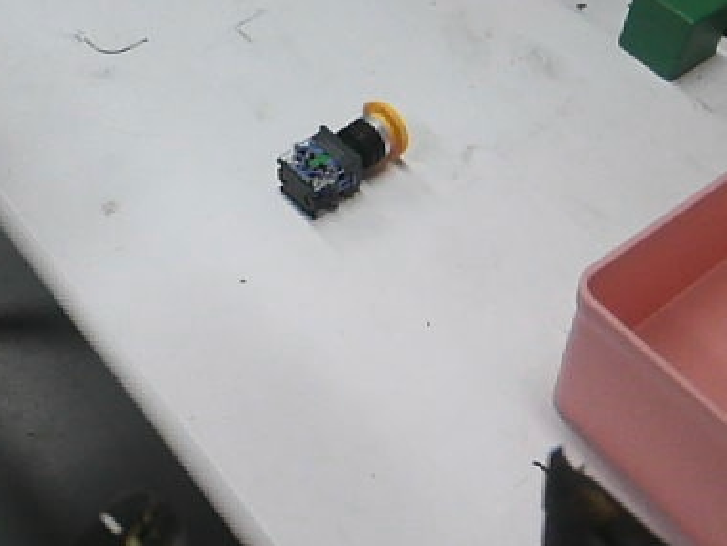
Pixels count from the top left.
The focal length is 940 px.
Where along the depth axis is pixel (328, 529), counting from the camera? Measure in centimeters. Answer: 44.1 cm.
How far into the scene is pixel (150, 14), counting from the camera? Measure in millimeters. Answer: 650 mm.
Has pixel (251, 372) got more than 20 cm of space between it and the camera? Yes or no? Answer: Yes.
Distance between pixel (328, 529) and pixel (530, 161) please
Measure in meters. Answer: 0.273 m.
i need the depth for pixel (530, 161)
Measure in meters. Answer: 0.594 m.
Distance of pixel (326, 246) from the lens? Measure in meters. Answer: 0.543 m.
